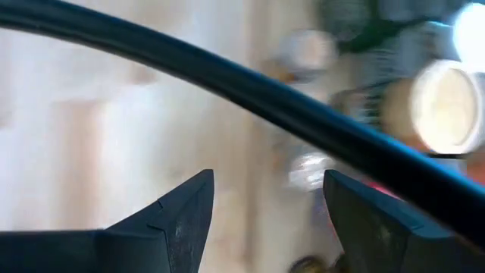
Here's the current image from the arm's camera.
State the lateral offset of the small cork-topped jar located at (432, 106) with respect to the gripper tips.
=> right by 9.9 cm
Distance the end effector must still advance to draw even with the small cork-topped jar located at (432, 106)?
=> 4.5 cm
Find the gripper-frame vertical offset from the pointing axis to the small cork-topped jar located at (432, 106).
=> up by 2.3 cm
